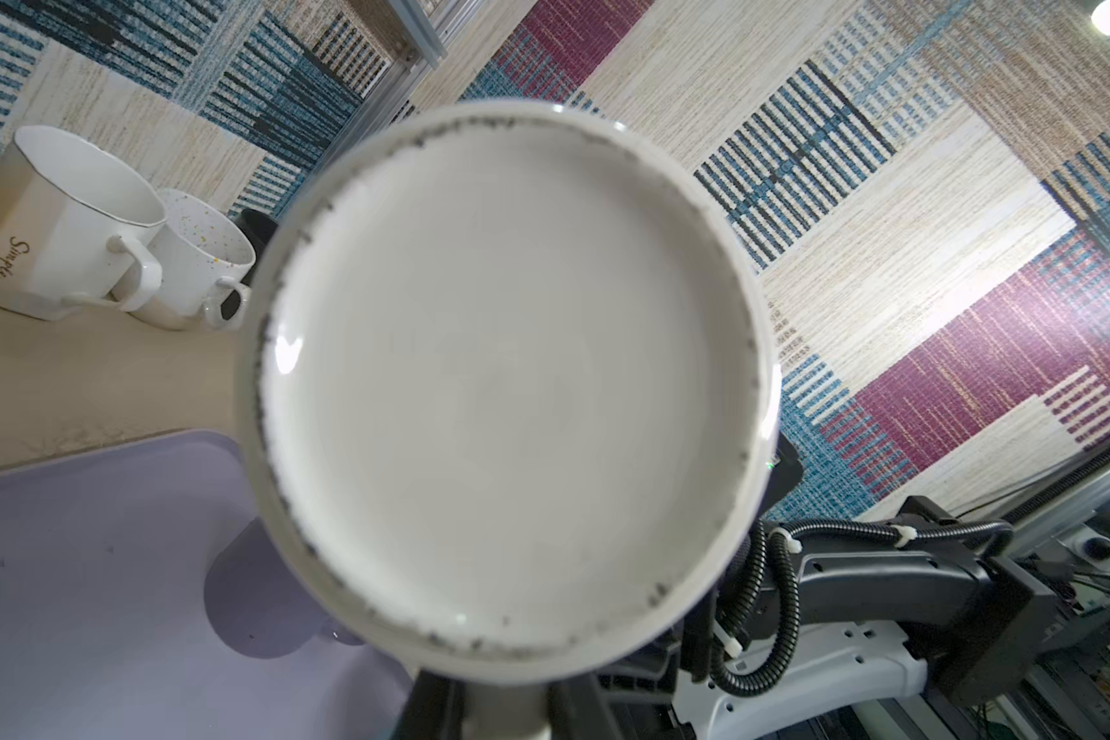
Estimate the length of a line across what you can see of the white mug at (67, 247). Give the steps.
Real size ≈ 12.7 cm
Edges: (40, 318), (106, 152)
Size in pixels = sqrt((106 - 40)^2 + (318 - 152)^2) = 179 px
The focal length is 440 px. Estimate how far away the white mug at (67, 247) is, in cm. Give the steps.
Distance = focal length * real size / size in pixels = 440 * 12.7 / 179 = 31.2 cm
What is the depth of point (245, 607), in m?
0.282
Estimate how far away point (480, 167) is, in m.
0.056
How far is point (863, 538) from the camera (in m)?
0.323
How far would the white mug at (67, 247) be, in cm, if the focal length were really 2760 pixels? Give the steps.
Distance = focal length * real size / size in pixels = 2760 * 12.7 / 179 = 195.8 cm
